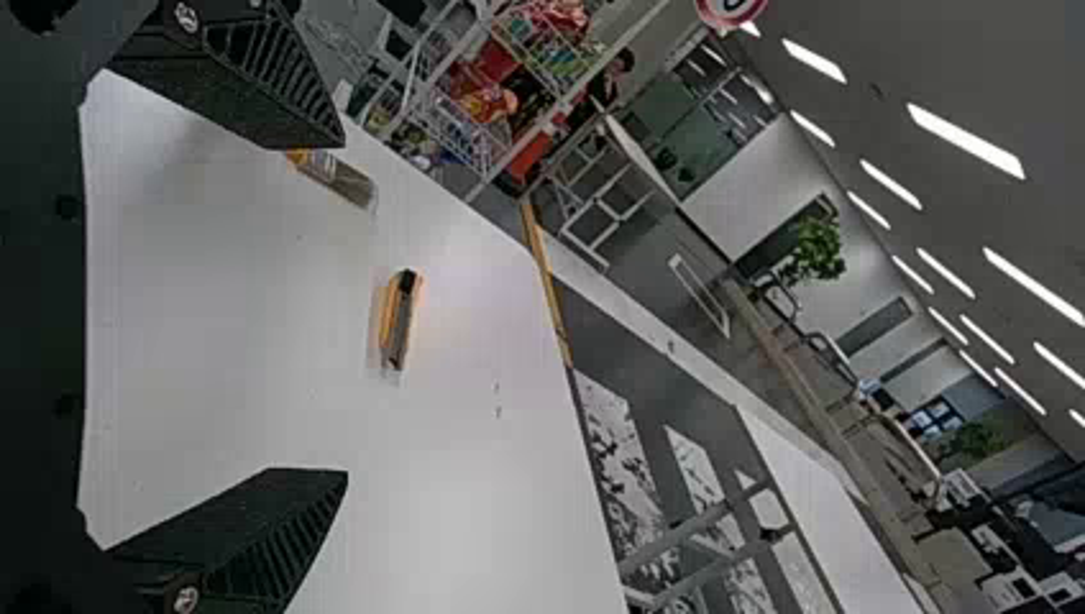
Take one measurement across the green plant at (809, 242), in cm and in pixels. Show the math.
Real size ≈ 77.1 cm
Opposite edges: (806, 218), (814, 276)
Size in pixels = √((814 − 806)² + (276 − 218)²) = 59 px
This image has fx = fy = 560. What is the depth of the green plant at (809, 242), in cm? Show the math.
Depth = focal length × real size ÷ size in pixels = 560 × 77.1 ÷ 59 = 731.8 cm
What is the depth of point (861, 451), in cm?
627.7
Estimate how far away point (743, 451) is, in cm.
367.3
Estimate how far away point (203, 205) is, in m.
0.463
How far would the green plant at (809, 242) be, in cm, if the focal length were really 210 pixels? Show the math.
Depth = focal length × real size ÷ size in pixels = 210 × 77.1 ÷ 59 = 274.4 cm
